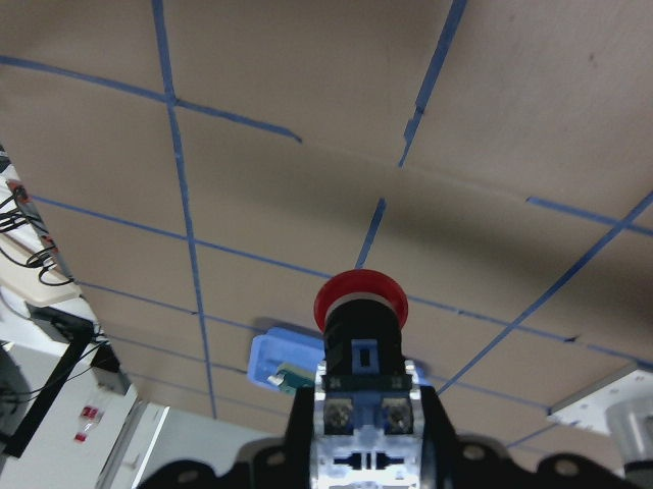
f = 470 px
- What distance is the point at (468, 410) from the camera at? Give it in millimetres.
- About 977 mm from the camera.
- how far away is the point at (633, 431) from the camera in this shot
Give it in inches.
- Roughly 28.8 in.
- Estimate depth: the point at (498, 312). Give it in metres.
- Estimated at 0.660 m.
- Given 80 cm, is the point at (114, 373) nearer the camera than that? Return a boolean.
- false
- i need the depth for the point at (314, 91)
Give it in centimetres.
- I'd say 43.1 cm.
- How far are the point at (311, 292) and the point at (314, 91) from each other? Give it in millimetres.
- That's roughly 365 mm.
